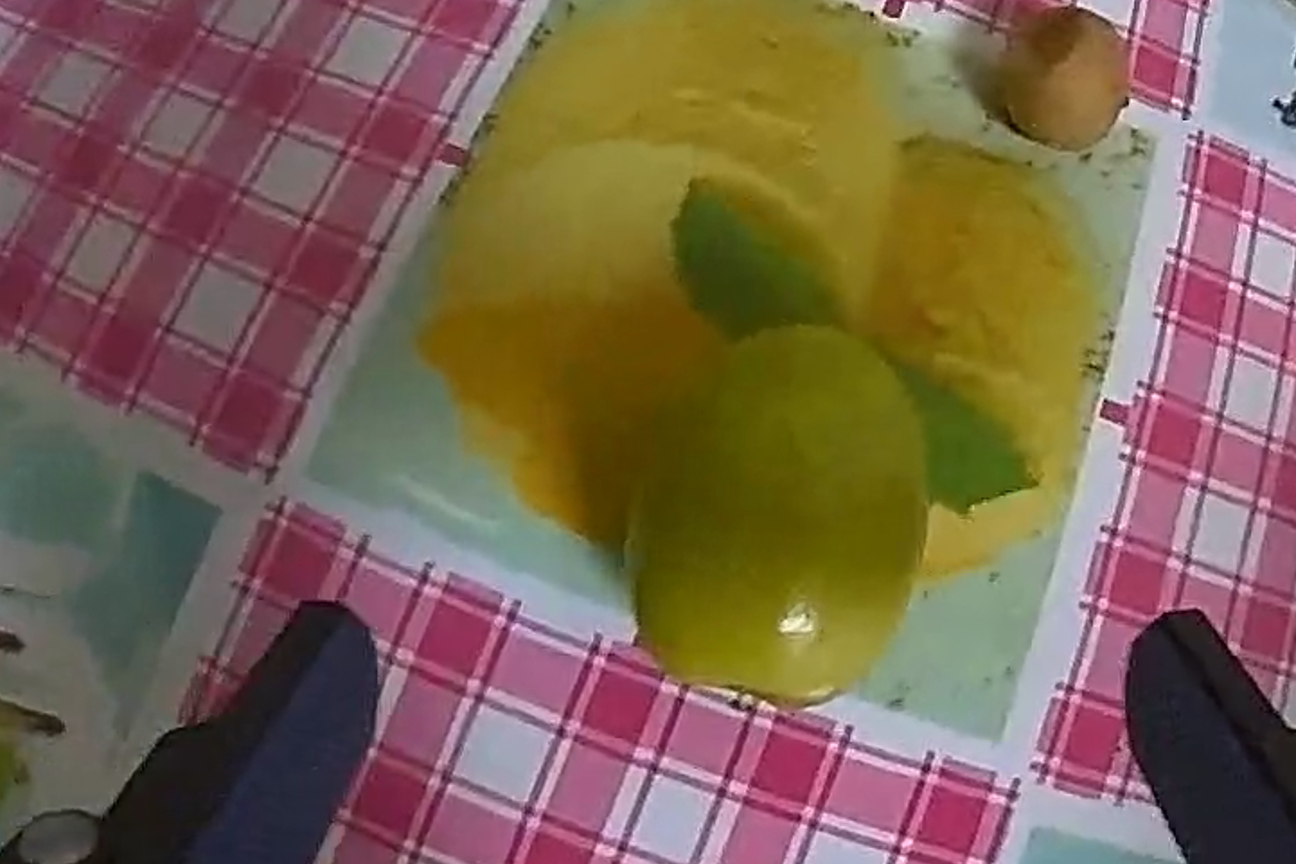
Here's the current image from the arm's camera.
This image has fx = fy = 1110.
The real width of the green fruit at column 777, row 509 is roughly 3.5cm.
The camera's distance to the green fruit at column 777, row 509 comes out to 12.6cm.
